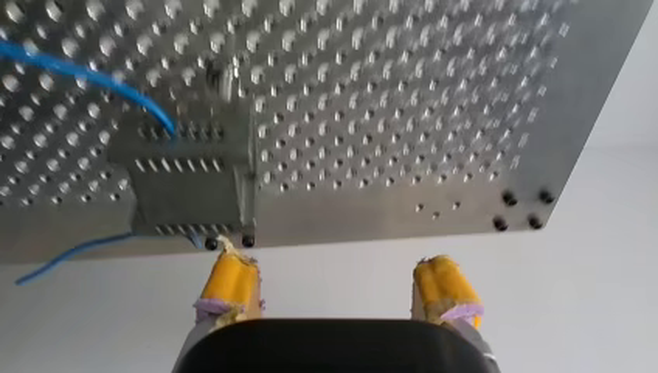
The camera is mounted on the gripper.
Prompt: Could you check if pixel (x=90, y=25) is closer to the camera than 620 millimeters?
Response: yep

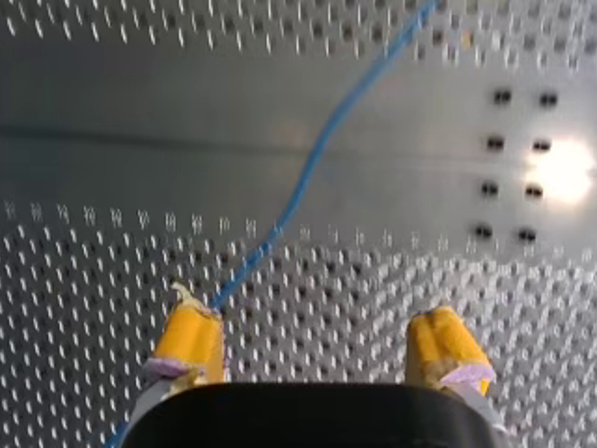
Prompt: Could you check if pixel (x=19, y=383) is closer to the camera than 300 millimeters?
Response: nope

